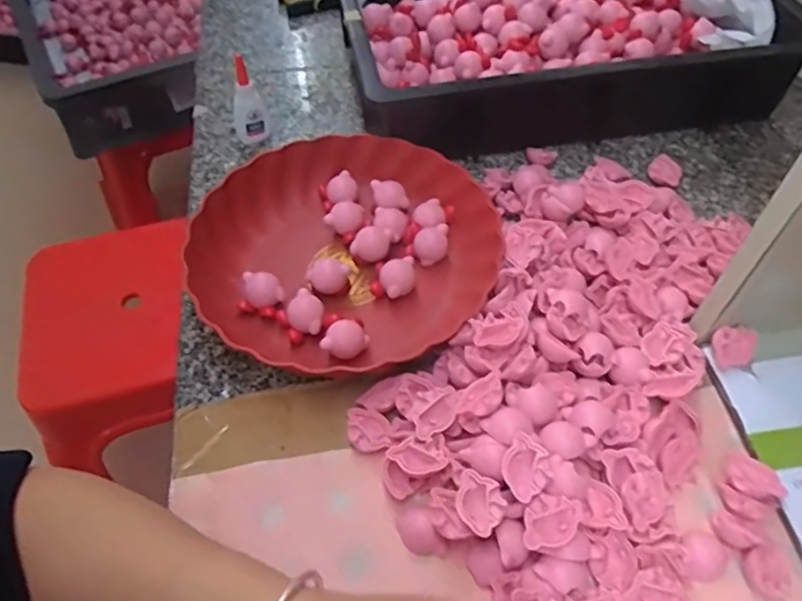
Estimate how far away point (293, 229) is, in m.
0.489
